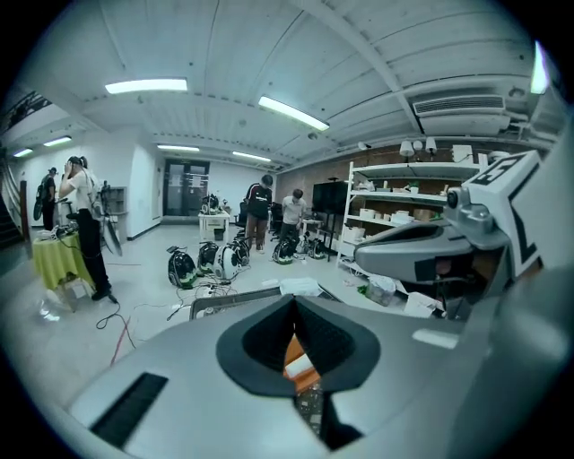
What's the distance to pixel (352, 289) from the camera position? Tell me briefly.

The distance from the camera to pixel (352, 289) is 181.4 cm.

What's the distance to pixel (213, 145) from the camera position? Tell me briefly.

The distance from the camera to pixel (213, 145) is 346.5 cm.

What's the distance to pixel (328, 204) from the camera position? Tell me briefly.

The distance from the camera to pixel (328, 204) is 306.3 cm.

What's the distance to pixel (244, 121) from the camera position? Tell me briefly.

The distance from the camera to pixel (244, 121) is 255.8 cm.

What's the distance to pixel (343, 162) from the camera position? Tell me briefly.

The distance from the camera to pixel (343, 162) is 314.3 cm.

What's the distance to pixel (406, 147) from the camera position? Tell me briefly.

The distance from the camera to pixel (406, 147) is 140.7 cm.

